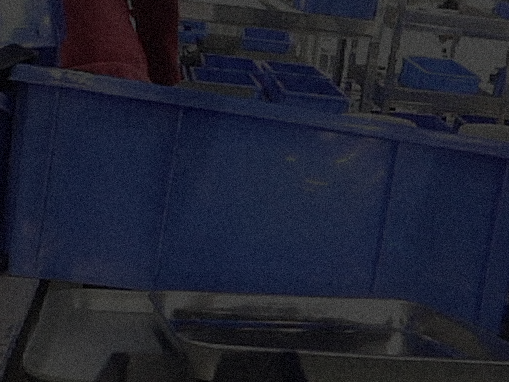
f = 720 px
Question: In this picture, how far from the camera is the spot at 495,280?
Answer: Roughly 66 centimeters

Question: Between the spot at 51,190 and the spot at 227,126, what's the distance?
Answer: Roughly 15 centimeters

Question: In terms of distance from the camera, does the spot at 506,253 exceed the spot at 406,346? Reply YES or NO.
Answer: YES

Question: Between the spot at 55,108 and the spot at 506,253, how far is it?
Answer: Roughly 41 centimeters

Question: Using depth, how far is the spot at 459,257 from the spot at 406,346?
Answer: Roughly 12 centimeters

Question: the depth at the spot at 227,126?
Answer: Roughly 60 centimeters

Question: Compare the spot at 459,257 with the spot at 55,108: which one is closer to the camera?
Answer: The spot at 55,108

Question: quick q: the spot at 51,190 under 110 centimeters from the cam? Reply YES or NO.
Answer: YES

